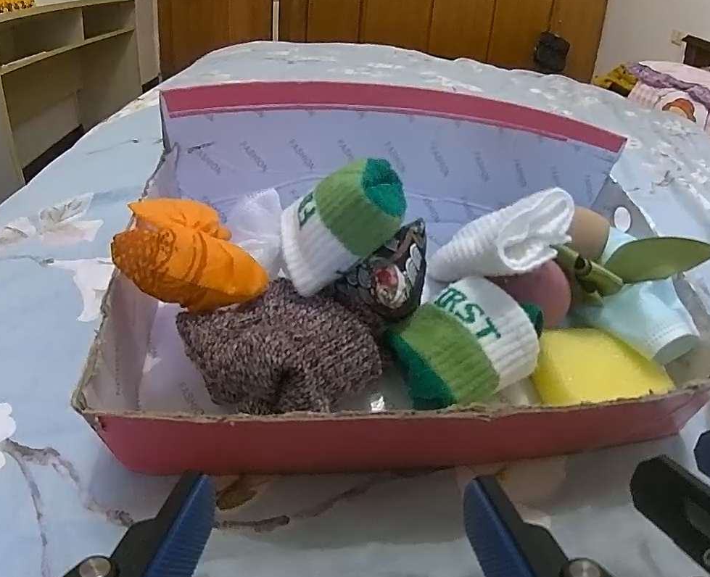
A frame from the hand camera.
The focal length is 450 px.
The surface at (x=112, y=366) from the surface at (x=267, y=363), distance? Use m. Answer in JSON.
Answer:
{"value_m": 0.06}
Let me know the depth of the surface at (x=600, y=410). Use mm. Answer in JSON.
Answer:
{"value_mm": 141}
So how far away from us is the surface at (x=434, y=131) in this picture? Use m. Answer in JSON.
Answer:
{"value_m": 0.24}
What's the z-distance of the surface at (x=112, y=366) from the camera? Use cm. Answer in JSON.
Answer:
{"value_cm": 15}
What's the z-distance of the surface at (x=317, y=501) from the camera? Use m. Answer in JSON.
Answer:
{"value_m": 0.15}
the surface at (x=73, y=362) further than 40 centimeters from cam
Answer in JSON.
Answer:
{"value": false}
